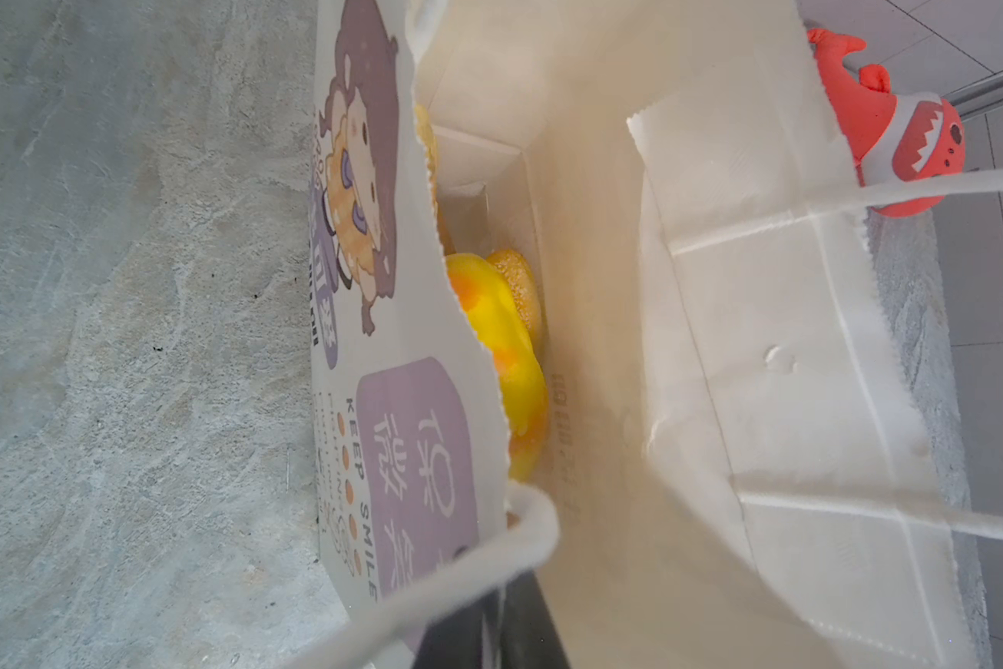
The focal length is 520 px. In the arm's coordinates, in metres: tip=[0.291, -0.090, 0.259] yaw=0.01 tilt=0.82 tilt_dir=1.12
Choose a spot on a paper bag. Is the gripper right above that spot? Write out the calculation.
Paper bag: pixel (689, 65)
Going straight down, the gripper lands at: (423, 526)
Error right in the image: about 0.098 m
Error up in the image: about 0.141 m
Image right, in the arm's axes = (cos(yaw), sin(yaw)) = (cos(0.01), sin(0.01)) = (1.000, 0.010)
Image up, in the arm's axes = (-sin(yaw), cos(yaw)) = (-0.010, 1.000)
Move = error right * image right + error up * image up = 0.098 * (1.000, 0.010) + 0.141 * (-0.010, 1.000) = (0.097, 0.142) m
Goal = tip + move = (0.291, -0.090) + (0.097, 0.142) = (0.388, 0.052) m
Distance to move = sqrt(0.097^2 + 0.142^2) = 0.172 m
Lined up (within 0.02 m)? 0.172 >= 0.02, so no
